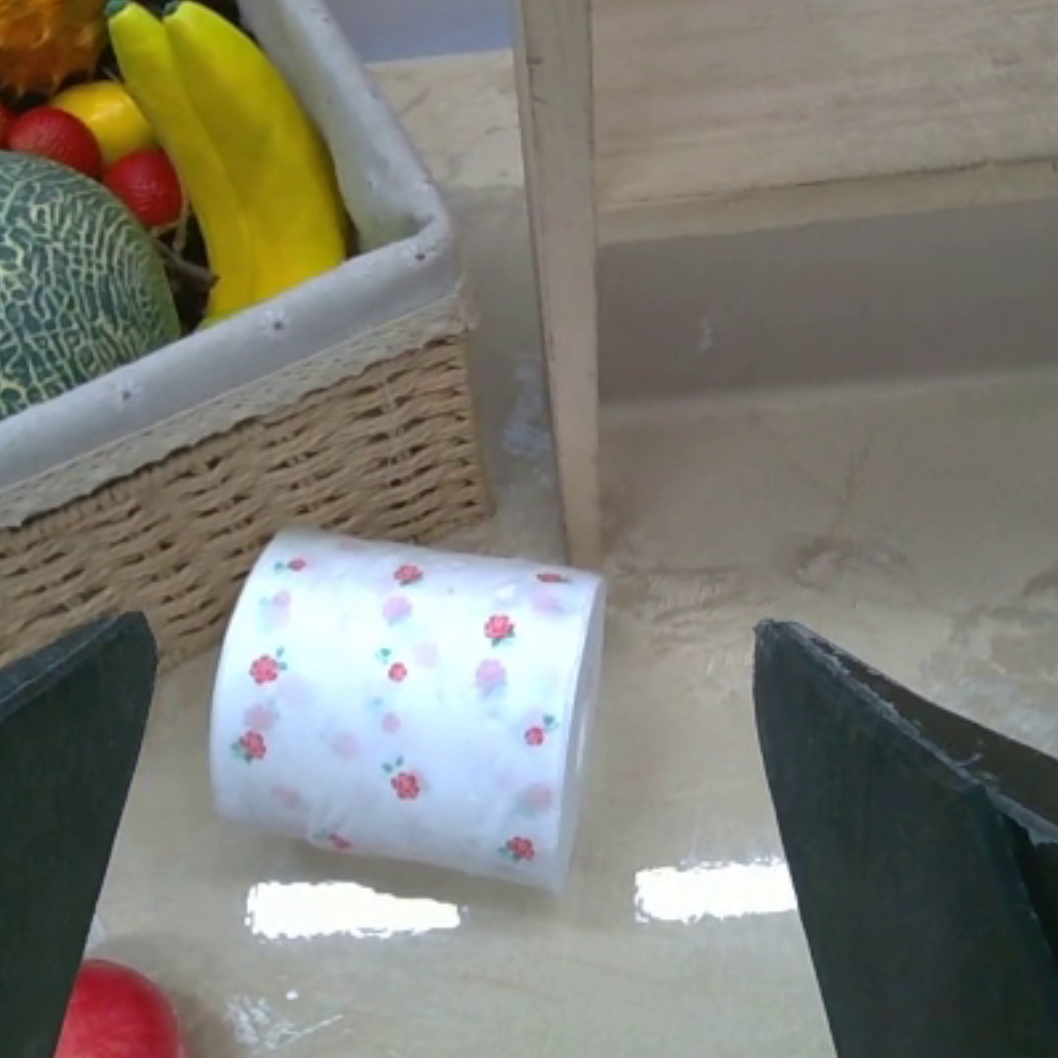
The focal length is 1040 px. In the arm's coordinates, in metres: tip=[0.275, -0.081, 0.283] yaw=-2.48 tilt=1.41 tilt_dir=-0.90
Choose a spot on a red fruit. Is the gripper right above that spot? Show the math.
Red fruit: at (118, 1040)
Spot straight below the gripper: (550, 941)
Offset right in the picture ≈ -0.132 m
Offset up in the picture ≈ -0.035 m
Picture right, in the arm's axes = (cos(yaw), sin(yaw)) = (cos(-2.48), sin(-2.48)) = (-0.789, -0.614)
Picture up, in the arm's axes = (-sin(yaw), cos(yaw)) = (0.614, -0.789)
Move = offset right · picture right + offset up · picture up = -0.132 · (-0.789, -0.614) + (-0.035) · (0.614, -0.789) = (0.083, 0.109) m
Target = tip + move = (0.275, -0.081) + (0.083, 0.109) = (0.358, 0.028) m
Length of the move = √(0.083² + 0.109²) = 0.137 m
Lined up (within 0.02 m)? 0.137 ≥ 0.02, so no
